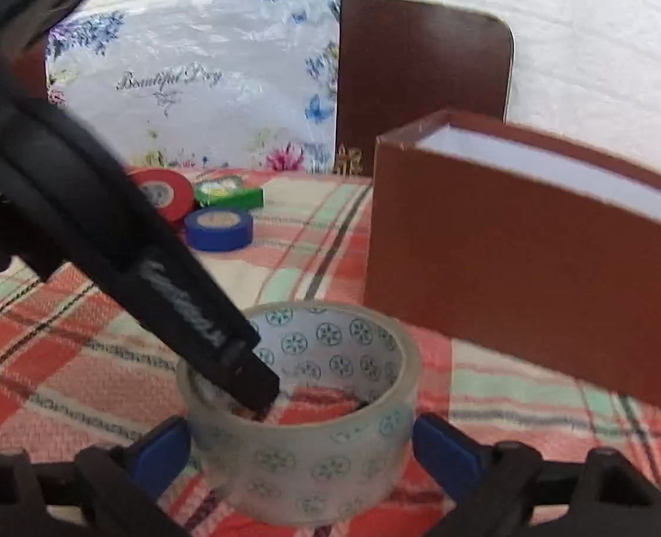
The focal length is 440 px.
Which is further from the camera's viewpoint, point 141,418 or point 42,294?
point 42,294

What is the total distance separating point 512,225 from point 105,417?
8.08 inches

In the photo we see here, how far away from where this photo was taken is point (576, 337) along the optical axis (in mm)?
202

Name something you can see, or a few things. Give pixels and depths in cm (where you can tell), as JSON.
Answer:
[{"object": "box", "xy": [559, 280], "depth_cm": 19.5}, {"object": "tape roll", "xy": [302, 415]}, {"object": "flowered plastic sheet", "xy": [202, 91], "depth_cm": 52.7}]

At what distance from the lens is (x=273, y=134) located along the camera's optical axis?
0.536 m

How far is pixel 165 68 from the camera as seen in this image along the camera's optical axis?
0.521 m

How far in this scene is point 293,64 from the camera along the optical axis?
49.6cm

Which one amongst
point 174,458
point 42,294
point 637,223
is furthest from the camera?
point 42,294

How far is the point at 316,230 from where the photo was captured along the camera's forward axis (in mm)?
366

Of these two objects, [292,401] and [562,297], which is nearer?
[292,401]

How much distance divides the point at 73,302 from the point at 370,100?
39.8 centimetres

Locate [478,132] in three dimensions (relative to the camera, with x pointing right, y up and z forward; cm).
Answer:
(12.5, 11.7, 34.4)

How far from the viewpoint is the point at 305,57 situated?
1.607ft

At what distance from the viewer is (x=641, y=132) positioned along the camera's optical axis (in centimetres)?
44.9

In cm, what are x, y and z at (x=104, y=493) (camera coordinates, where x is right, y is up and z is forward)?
(-4.0, -3.9, 6.3)

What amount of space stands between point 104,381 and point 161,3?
53.9 cm

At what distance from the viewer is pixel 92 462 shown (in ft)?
0.239

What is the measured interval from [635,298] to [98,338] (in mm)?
281
